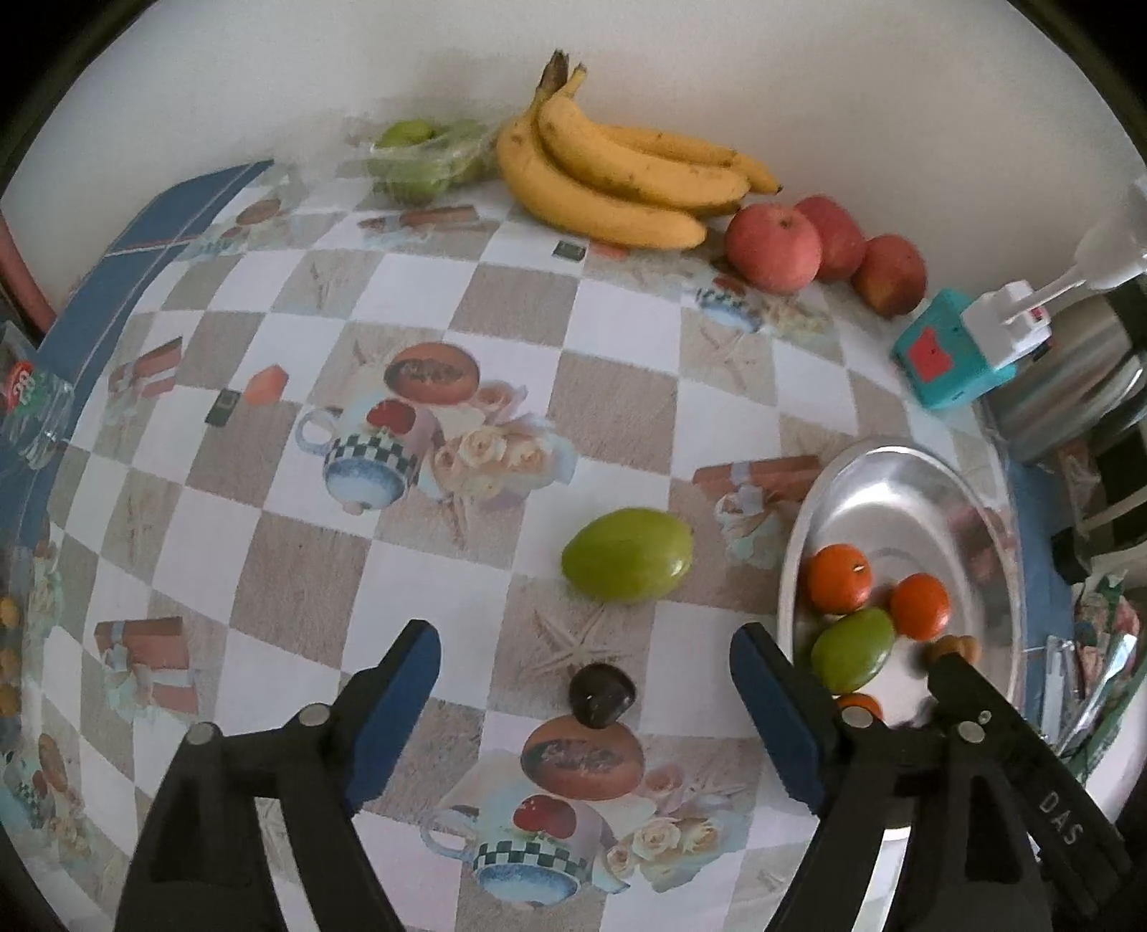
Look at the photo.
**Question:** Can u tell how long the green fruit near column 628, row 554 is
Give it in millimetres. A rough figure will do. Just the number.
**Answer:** 52

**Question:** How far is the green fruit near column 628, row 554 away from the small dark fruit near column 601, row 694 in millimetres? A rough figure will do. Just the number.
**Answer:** 55

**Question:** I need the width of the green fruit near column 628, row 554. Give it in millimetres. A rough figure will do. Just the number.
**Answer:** 37

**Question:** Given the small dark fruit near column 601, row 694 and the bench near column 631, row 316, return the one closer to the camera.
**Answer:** small dark fruit

